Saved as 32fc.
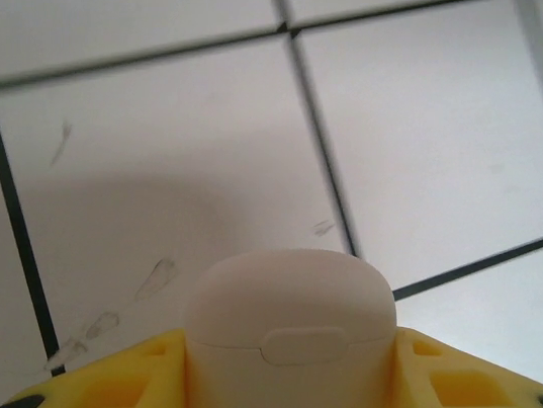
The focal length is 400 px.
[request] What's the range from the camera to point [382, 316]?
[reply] The depth is 3.2 inches.
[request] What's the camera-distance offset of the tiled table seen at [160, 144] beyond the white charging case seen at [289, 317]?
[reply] Estimated 2.2 inches.
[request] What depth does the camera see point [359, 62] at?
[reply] It's roughly 5.7 inches from the lens.
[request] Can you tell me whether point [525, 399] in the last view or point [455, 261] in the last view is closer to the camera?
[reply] Looks like point [525, 399] in the last view.
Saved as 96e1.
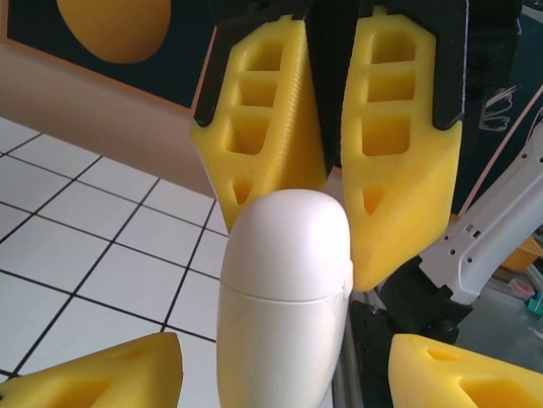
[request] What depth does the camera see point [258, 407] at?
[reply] The depth is 2.5 inches.
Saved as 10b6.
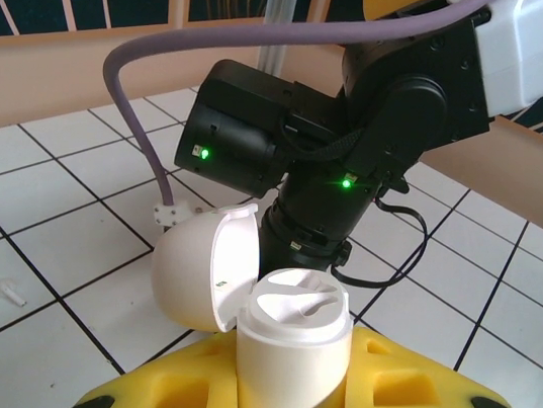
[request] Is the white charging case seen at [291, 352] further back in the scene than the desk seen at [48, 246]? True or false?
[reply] false
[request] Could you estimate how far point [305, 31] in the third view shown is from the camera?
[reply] It's 5.8 inches away.
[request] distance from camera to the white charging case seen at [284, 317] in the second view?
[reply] Roughly 2.4 inches.
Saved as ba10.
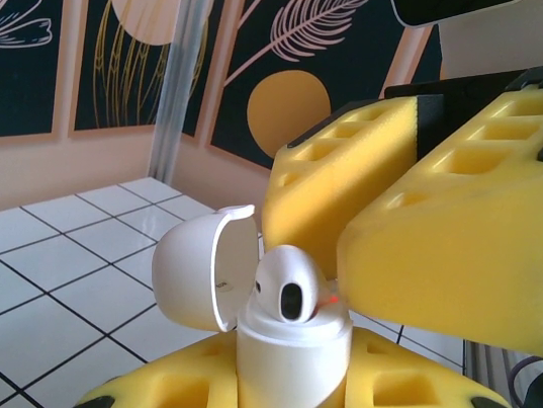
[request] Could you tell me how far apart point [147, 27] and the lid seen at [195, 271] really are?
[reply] approx 30.9 inches
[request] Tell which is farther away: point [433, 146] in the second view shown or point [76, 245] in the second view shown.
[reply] The more distant is point [76, 245] in the second view shown.
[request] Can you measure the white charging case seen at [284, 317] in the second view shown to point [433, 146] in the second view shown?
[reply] Looks like 1.9 inches.
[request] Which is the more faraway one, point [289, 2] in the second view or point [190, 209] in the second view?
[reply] point [190, 209] in the second view
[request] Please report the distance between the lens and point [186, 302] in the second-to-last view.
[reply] Depth: 2.7 inches.
